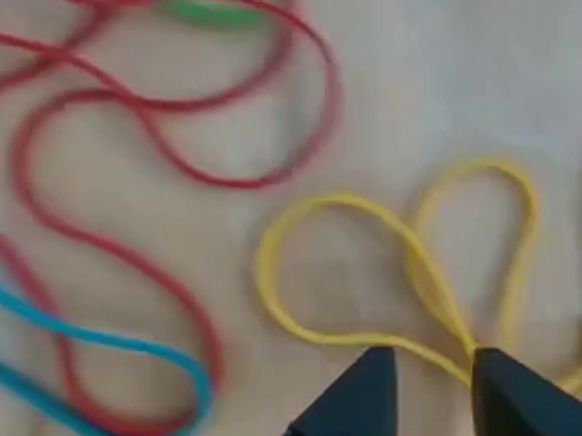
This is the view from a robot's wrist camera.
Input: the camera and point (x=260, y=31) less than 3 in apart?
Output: no
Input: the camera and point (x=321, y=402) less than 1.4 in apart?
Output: no
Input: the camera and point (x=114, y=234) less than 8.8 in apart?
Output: yes
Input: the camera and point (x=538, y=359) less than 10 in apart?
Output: yes
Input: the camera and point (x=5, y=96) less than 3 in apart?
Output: no
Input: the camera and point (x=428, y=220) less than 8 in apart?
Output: yes
